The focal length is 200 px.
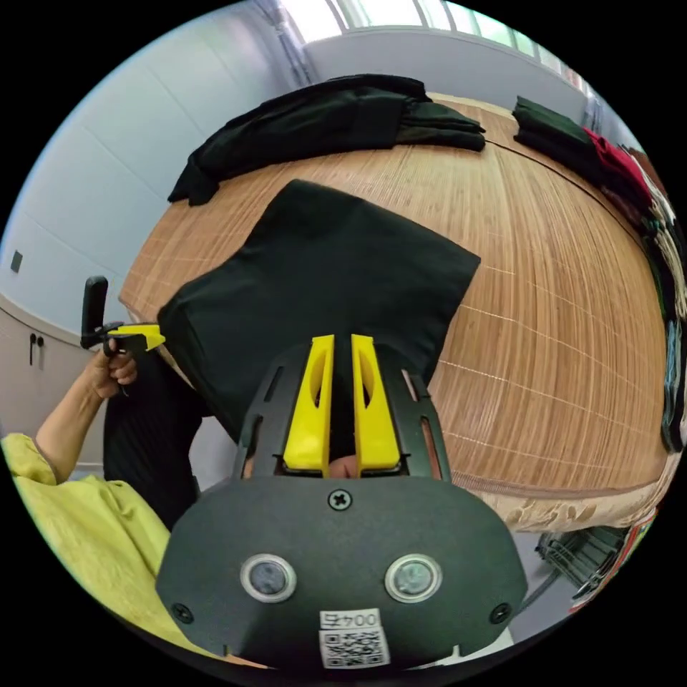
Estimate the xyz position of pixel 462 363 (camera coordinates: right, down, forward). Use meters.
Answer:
(0.131, 0.015, 0.195)

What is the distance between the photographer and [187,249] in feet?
1.23

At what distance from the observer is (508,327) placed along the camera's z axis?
0.19 metres

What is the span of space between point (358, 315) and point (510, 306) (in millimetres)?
193

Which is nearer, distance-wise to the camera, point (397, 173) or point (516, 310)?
point (516, 310)

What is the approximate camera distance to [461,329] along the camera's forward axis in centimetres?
20.3

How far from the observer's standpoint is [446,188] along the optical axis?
0.25 metres

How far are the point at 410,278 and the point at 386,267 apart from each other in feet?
0.10

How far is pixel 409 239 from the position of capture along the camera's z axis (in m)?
0.20

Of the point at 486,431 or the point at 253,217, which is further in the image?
the point at 253,217

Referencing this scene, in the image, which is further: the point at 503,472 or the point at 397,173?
the point at 397,173

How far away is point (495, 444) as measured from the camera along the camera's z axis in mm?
161

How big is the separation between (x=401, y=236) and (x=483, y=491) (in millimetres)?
304

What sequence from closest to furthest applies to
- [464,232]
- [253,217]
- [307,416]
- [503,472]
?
[307,416], [503,472], [464,232], [253,217]

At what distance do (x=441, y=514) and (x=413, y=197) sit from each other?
38.2cm

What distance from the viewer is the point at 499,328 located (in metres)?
0.19

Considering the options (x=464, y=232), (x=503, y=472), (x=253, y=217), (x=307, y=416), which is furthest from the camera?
(x=253, y=217)

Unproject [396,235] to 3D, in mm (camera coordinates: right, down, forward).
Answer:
(63, -134, 208)

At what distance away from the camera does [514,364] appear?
6.94 inches

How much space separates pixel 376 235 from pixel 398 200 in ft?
0.43

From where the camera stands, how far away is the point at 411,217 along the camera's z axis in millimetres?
253

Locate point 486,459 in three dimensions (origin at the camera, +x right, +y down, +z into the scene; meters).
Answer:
(0.153, 0.117, 0.159)

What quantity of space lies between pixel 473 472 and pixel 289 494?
211 millimetres
